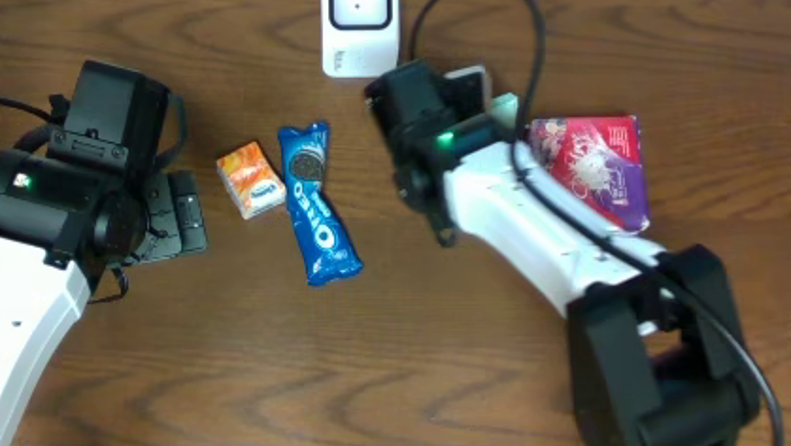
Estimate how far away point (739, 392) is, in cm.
50.9
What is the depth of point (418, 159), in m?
0.68
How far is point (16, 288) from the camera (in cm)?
44.8
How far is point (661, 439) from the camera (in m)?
0.50
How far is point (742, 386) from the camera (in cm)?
50.9
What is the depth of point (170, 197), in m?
0.66
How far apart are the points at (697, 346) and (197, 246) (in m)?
0.36
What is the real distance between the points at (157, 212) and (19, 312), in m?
0.23
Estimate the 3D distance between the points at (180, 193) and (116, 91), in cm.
16.3
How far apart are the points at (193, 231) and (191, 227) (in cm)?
0.3
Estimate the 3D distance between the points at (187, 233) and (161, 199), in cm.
3.8
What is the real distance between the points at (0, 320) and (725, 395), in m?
0.41
